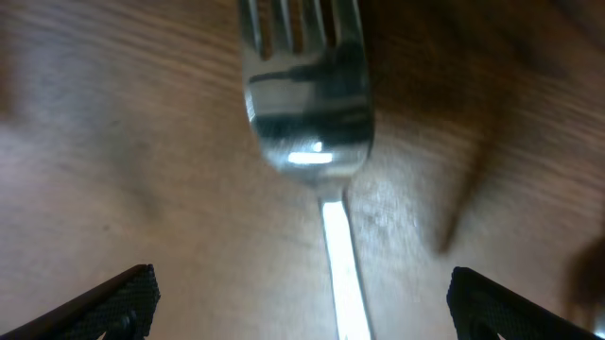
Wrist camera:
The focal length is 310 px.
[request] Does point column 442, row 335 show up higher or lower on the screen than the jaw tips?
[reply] lower
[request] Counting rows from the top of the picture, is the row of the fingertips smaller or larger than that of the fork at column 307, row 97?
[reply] larger
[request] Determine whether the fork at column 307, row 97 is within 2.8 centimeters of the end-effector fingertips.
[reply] no
